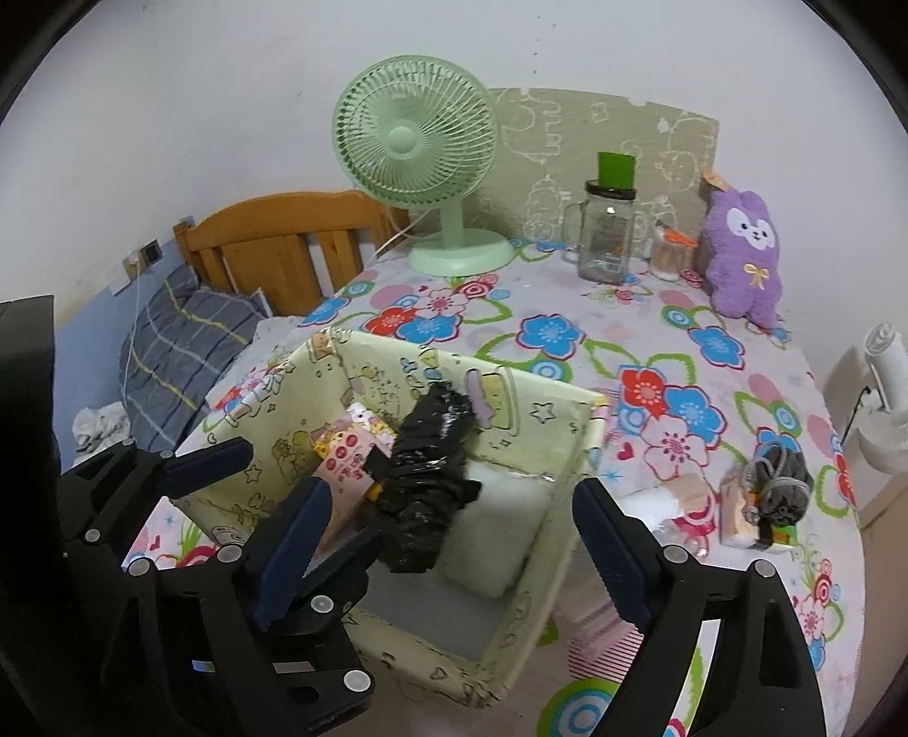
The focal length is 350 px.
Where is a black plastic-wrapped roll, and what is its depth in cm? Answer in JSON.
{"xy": [426, 477], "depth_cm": 18.3}
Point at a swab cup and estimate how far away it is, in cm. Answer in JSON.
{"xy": [667, 255], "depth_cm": 42.8}
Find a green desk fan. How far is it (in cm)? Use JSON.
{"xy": [420, 153], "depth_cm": 33.7}
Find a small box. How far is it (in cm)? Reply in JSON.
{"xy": [736, 515], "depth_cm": 17.0}
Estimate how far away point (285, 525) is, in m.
0.080
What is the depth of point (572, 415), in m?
0.178
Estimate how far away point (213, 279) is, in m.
0.979
